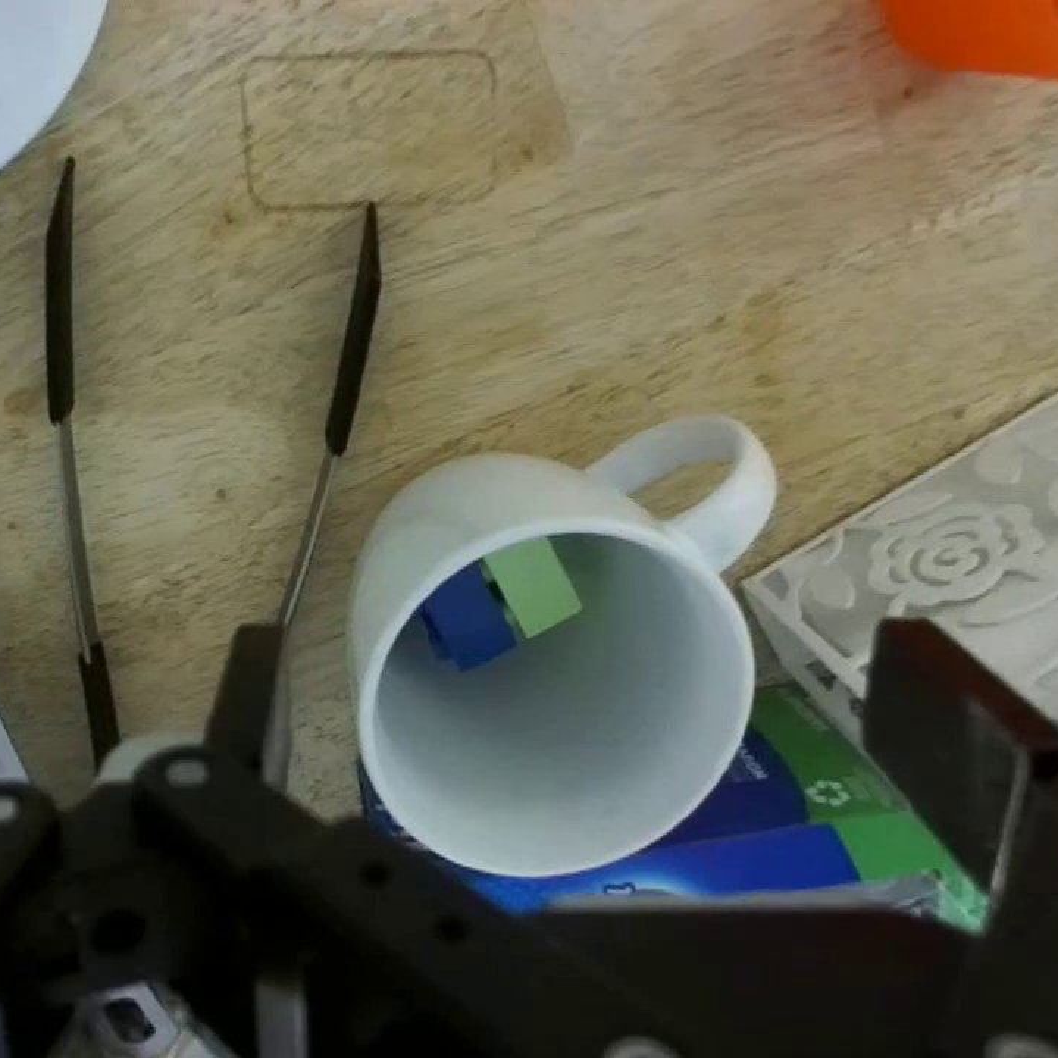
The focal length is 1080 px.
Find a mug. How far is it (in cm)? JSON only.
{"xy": [548, 754], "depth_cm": 30.1}
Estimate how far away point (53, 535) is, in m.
0.337
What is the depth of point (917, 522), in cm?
34.0
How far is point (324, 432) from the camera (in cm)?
33.5
